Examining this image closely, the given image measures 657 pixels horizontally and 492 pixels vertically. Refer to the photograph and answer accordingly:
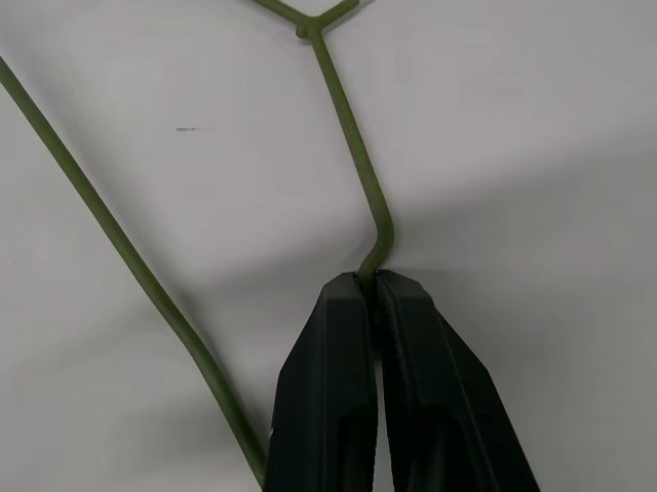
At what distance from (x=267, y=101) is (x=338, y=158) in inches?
0.92

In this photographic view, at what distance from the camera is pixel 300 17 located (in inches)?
4.01

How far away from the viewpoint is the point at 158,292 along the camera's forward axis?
0.098 metres

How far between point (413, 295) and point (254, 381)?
4.6 cm

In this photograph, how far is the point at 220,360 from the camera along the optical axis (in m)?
0.100

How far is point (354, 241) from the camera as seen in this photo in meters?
0.100

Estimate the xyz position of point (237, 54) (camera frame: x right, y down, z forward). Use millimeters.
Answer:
(-22, -49, 104)

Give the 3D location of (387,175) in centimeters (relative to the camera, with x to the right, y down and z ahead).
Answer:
(1.6, -1.7, 9.9)

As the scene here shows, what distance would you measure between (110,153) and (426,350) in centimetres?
9.2

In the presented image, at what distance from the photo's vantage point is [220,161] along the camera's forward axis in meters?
0.103

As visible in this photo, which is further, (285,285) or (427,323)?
(285,285)

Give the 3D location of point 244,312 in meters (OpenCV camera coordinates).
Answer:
(-0.020, 0.016, 0.101)

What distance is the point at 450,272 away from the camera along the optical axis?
0.097 metres

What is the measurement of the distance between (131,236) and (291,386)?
63 millimetres

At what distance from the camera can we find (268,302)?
10.1 centimetres

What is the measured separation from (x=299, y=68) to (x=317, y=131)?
0.017m

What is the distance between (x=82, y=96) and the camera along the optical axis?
4.17 inches

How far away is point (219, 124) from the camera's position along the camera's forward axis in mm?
104

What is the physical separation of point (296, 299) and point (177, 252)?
0.032 m
